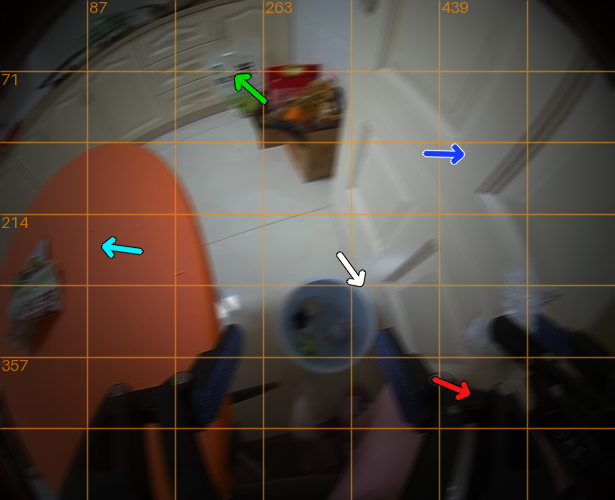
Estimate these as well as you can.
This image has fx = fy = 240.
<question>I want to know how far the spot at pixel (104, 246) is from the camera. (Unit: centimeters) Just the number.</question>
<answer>17.1</answer>
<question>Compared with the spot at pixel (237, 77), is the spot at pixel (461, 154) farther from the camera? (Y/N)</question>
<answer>N</answer>
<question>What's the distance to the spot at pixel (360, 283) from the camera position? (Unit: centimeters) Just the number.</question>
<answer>88.4</answer>
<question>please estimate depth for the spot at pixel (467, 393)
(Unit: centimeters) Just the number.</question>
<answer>7.0</answer>
